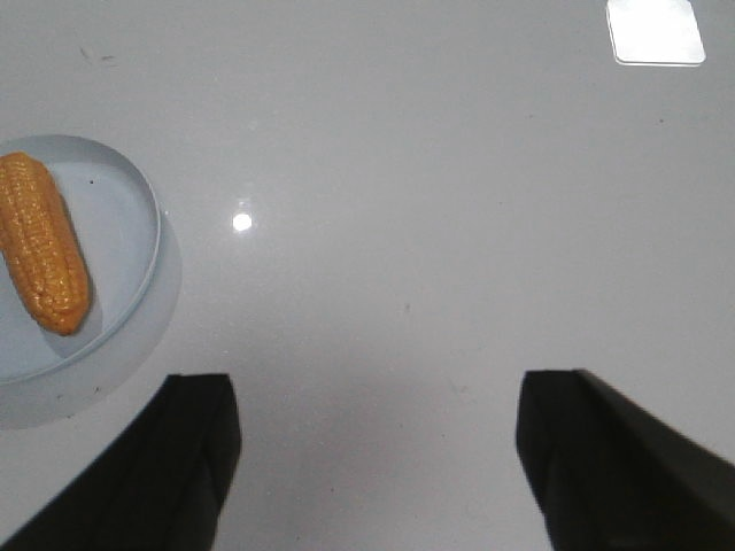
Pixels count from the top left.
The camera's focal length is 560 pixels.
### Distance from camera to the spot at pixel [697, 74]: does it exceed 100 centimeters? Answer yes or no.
no

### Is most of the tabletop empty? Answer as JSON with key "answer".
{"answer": "yes"}

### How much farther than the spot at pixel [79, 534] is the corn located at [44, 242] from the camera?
The corn located at [44, 242] sits deeper in the scene than the spot at pixel [79, 534], by 28.4 centimeters.

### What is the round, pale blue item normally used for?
It is normally used for holding or serving food.

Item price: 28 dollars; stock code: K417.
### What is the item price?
The item price is 28 dollars.

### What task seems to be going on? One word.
Manipulation

